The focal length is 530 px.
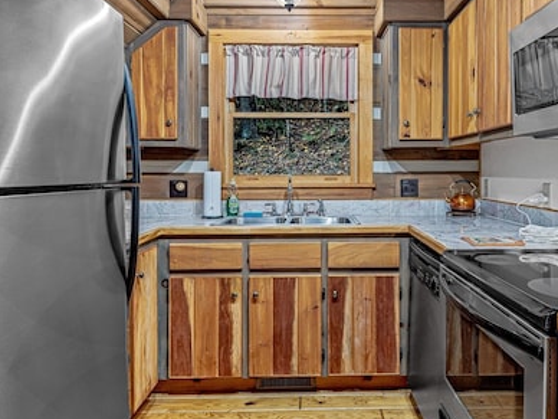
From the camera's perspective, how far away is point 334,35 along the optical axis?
3360mm

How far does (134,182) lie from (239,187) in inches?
71.7

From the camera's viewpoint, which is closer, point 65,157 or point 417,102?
point 65,157

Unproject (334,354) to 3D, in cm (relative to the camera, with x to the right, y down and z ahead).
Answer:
(30, 76, 279)

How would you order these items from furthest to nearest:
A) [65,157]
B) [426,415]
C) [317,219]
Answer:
[317,219] → [426,415] → [65,157]

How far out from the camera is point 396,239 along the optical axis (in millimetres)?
2759

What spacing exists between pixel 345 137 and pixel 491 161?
0.94 m

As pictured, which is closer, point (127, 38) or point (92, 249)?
point (92, 249)

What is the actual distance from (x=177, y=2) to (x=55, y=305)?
235cm

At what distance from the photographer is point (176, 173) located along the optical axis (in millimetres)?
3430

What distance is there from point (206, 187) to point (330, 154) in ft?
2.74

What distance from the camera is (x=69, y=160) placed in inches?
50.1

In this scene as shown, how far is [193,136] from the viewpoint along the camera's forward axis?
3235 millimetres

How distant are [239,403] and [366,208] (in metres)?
1.39

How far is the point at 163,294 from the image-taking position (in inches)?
111

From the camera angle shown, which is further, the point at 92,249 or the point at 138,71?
the point at 138,71

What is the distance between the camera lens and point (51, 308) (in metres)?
1.21

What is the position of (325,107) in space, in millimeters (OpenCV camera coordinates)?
(314, -680, 3459)

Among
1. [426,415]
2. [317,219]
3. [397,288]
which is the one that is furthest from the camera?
[317,219]

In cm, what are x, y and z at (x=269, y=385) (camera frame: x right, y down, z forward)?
(-4, 94, 290)

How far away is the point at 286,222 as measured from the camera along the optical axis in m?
3.26

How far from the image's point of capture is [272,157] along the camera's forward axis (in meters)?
3.48

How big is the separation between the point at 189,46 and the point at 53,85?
210 centimetres
